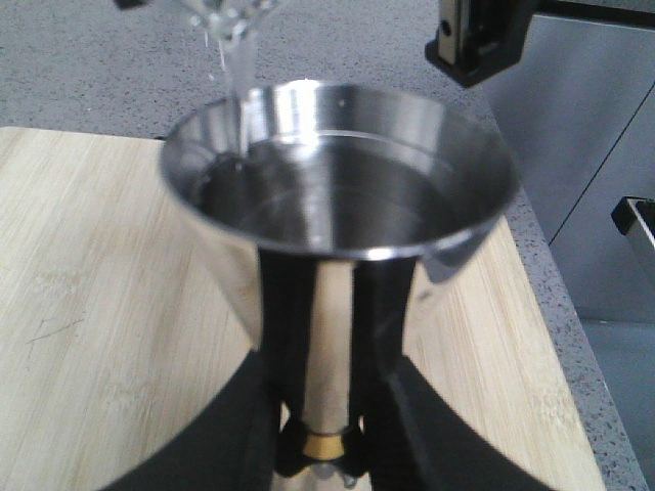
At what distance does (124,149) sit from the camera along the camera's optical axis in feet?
0.894

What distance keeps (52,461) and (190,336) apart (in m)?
0.059

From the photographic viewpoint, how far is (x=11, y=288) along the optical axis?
205 mm

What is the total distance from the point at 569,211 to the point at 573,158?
0.124m

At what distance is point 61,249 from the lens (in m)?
0.222

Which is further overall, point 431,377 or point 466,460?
point 431,377

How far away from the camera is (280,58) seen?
1.320 feet

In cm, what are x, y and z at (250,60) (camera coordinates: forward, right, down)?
(10.3, -1.6, -3.3)

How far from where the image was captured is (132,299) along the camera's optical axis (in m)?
0.208

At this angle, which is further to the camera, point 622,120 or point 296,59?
point 622,120

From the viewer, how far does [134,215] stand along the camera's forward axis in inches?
9.47

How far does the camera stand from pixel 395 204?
0.106m

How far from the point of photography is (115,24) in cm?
40.6

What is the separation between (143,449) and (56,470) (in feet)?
0.086

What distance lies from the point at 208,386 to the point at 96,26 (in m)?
0.334

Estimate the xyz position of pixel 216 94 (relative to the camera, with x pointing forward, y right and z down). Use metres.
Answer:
(0.356, -0.078, -0.092)

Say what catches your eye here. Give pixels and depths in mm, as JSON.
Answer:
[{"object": "jigger", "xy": [338, 219], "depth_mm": 109}]

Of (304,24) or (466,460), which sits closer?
(466,460)
